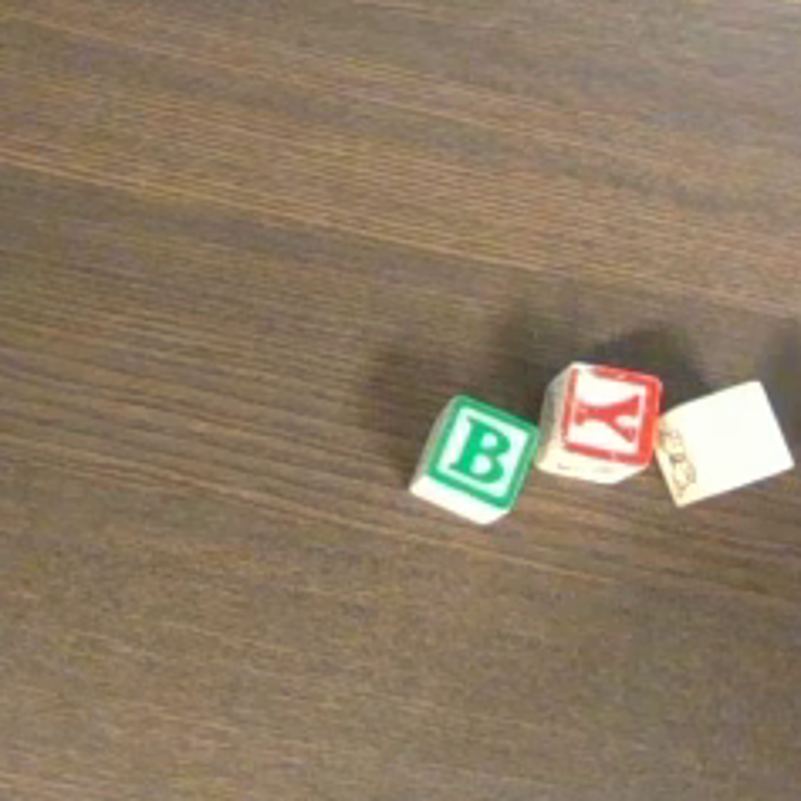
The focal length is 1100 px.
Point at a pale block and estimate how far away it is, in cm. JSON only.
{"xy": [721, 447], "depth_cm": 35.1}
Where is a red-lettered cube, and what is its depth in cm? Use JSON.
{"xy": [596, 417], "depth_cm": 35.2}
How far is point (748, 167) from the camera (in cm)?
39.9
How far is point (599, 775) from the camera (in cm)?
36.6
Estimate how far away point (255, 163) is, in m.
0.398
